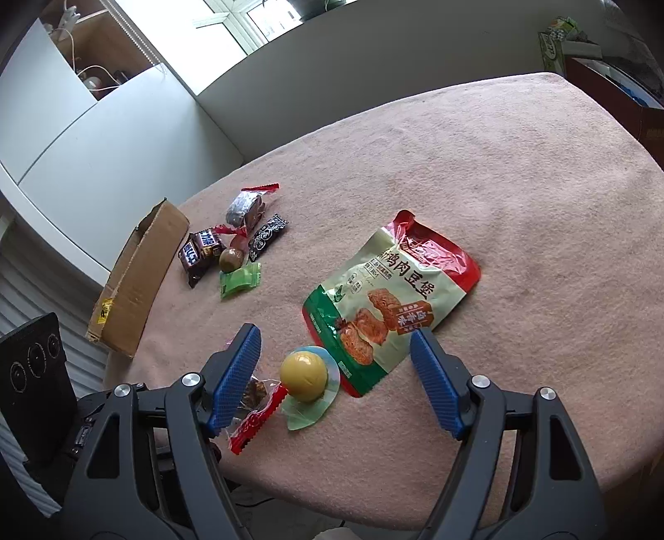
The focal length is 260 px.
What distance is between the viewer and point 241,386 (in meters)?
0.087

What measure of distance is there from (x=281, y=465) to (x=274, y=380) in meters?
0.056

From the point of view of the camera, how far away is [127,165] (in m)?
0.448

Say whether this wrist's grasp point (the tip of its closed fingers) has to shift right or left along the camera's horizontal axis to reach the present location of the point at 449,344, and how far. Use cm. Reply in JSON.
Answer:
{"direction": "right", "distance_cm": 5.6}

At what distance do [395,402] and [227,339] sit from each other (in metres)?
0.142

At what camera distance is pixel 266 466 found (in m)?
0.113

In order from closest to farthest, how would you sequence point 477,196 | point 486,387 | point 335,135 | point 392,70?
point 486,387 → point 477,196 → point 335,135 → point 392,70

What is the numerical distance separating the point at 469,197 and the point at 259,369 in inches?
7.33

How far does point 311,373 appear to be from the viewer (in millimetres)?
126

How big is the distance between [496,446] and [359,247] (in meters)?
0.149

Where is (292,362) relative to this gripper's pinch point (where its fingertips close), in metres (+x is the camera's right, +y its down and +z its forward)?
(-0.023, 0.018, 0.002)

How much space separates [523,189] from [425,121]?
0.145 meters

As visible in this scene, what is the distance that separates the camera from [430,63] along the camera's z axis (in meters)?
0.515

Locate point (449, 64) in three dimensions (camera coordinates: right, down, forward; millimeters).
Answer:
(325, -556, 500)

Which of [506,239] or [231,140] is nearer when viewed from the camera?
[506,239]

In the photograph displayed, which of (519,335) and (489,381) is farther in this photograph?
(519,335)

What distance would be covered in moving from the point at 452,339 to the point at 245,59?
842mm

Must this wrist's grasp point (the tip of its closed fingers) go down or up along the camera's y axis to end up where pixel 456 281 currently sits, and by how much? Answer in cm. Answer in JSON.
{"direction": "up", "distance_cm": 2.7}

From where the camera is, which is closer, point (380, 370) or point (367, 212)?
point (380, 370)

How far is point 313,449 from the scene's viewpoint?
0.111m

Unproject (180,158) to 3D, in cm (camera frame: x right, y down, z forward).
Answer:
(-44.8, -30.5, 60.9)

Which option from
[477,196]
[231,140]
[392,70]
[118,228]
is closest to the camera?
[477,196]

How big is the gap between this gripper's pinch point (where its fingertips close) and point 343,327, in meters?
0.014

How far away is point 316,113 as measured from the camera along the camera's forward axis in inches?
27.62

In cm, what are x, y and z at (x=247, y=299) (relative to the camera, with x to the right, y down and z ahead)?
(-7.1, 3.1, 20.4)

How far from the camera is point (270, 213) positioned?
0.267 metres

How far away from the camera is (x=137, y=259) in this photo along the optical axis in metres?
0.285
